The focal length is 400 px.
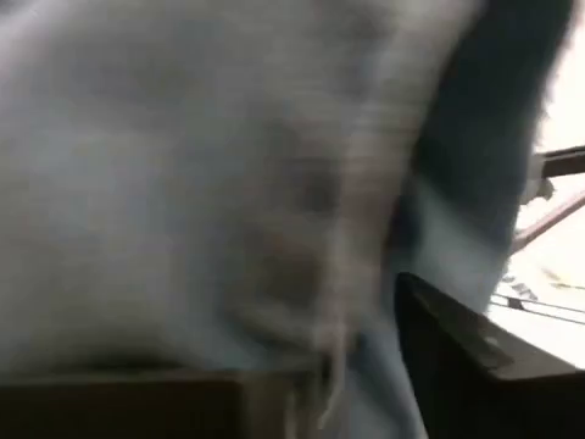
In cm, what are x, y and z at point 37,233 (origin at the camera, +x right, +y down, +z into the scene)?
(-5.1, 0.3, 8.3)

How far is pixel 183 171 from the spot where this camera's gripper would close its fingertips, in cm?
5.6

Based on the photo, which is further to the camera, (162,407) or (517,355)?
(517,355)

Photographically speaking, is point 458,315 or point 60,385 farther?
point 458,315

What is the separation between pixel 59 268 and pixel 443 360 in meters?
0.077

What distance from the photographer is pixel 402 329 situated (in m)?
0.093

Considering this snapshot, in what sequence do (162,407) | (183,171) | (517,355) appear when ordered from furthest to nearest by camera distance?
(183,171) → (517,355) → (162,407)

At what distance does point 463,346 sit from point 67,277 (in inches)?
2.99

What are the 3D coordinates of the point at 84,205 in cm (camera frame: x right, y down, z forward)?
(-4.2, -0.3, 8.3)

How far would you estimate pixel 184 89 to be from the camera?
0.086 m

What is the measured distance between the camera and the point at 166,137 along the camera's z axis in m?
0.087

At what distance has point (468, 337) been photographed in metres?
0.065

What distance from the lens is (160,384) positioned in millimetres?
36

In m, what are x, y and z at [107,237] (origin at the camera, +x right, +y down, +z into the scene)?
(-0.037, 0.004, 0.083)

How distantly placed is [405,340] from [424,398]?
1.4 cm

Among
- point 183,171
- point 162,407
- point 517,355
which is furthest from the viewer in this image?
point 183,171

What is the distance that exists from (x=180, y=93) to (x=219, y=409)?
2.72 inches

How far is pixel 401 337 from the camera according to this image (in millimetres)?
94

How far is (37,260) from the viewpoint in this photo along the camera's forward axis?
8.3 centimetres

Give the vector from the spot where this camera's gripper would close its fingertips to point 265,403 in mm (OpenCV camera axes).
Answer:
(-22, -2, -70)

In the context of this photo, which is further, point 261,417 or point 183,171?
point 183,171

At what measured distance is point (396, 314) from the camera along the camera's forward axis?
0.097 metres

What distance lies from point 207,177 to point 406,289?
5.2 cm

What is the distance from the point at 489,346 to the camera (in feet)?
0.202
